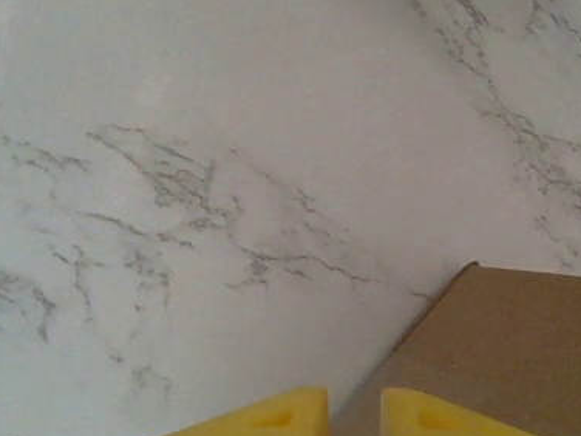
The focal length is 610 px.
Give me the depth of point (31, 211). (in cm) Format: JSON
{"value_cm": 17.9}
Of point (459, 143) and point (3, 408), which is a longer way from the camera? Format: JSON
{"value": "point (459, 143)"}
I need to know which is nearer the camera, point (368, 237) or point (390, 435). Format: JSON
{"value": "point (390, 435)"}
